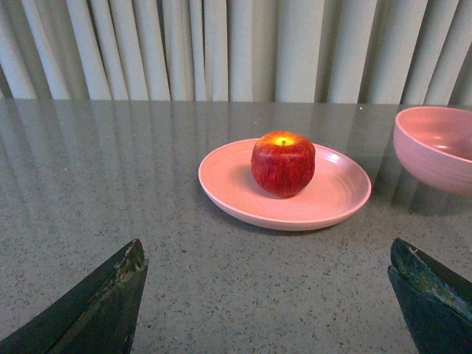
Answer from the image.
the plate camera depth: 34.0 cm
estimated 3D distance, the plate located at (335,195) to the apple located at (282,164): 8.4 cm
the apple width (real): 6.9 cm
